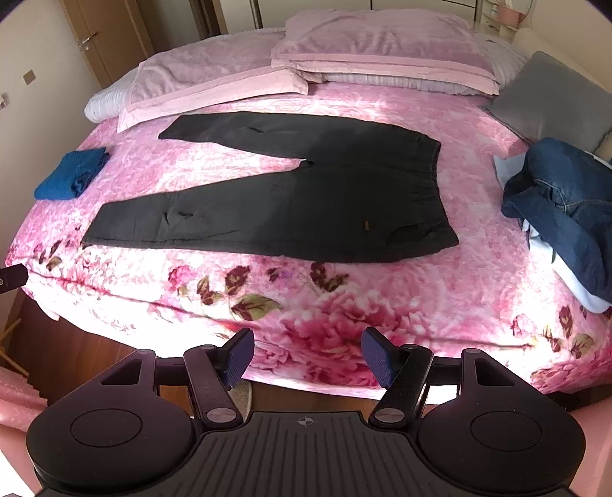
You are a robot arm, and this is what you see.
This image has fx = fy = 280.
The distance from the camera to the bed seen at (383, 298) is 428 millimeters.
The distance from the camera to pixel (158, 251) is 526 millimeters.
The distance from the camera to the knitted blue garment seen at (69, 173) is 658 millimeters.
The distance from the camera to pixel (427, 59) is 660 millimeters.
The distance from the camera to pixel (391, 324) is 407 millimeters.
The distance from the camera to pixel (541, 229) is 379 millimeters.
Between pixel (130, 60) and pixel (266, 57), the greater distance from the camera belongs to pixel (130, 60).
